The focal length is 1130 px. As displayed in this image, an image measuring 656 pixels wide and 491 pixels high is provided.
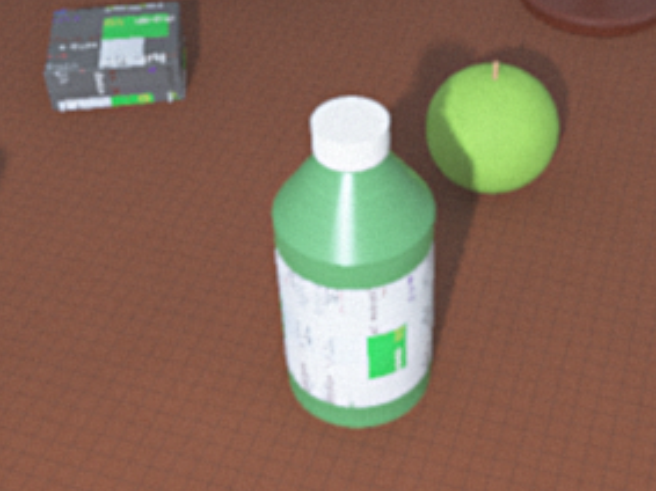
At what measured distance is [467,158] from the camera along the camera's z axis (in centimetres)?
59.0

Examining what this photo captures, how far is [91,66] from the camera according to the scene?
2.242ft

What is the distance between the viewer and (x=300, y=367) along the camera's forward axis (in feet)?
1.665

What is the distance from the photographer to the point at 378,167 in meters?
0.443

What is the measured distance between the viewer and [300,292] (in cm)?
47.0

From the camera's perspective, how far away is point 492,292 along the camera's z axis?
0.573 meters

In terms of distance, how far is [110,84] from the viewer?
0.689 meters
